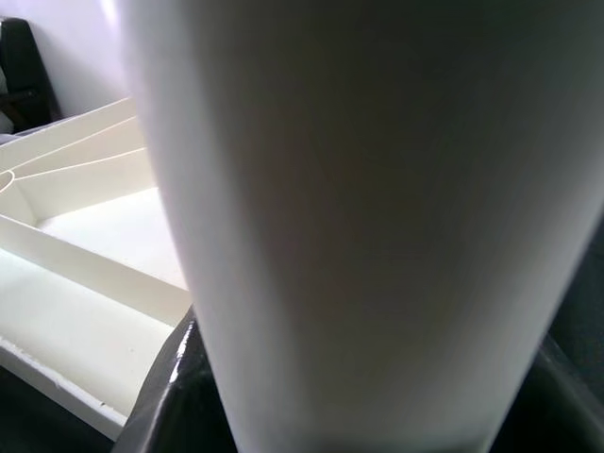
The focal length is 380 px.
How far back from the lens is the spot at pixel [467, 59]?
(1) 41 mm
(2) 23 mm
(1)
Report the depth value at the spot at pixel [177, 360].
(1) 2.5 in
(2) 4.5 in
(1)
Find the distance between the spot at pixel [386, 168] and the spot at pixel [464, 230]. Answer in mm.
14 mm.
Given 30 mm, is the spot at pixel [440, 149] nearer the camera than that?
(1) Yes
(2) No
(2)
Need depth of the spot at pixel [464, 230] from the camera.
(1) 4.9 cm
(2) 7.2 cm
(1)
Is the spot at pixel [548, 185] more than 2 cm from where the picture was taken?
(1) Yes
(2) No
(1)
